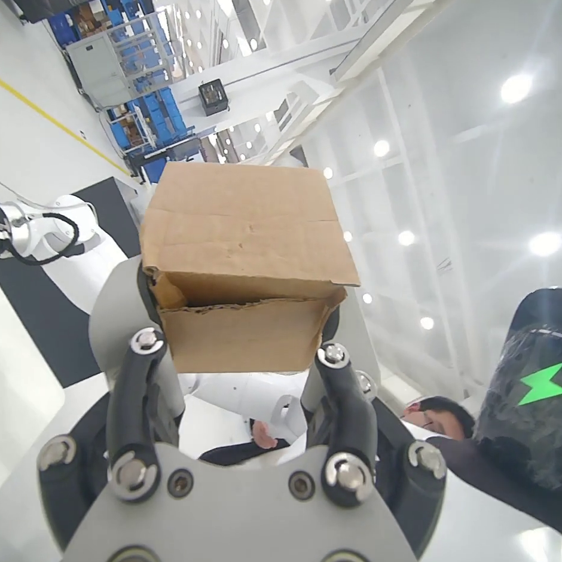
Q: Would the cardboard near <246, 257> make it through a 16cm-wide passage?
1. Yes
2. No
A: 1
